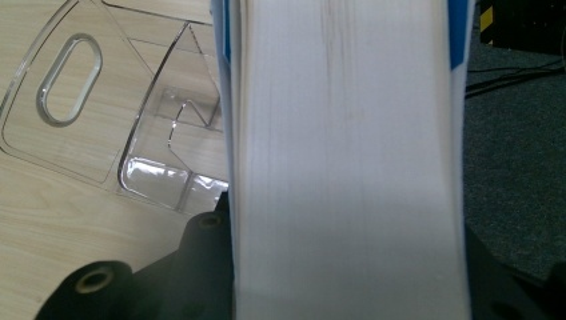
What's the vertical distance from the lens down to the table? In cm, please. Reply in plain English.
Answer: The camera is at 30.7 cm.
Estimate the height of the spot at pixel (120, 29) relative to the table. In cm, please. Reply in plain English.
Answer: It's 9.6 cm up.
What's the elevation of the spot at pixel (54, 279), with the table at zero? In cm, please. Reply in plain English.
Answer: It's 0.0 cm up.
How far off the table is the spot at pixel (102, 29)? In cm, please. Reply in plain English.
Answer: It's 11.1 cm up.
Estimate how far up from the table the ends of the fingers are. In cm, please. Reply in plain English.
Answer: I'd estimate 19.7 cm.
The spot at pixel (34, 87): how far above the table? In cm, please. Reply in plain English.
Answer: It's 13.4 cm up.
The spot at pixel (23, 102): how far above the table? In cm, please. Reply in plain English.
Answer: Its height is 13.6 cm.
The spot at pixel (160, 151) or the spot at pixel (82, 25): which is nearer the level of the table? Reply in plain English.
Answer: The spot at pixel (160, 151) is lower.
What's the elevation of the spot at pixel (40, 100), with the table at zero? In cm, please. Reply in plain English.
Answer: It's 12.6 cm up.
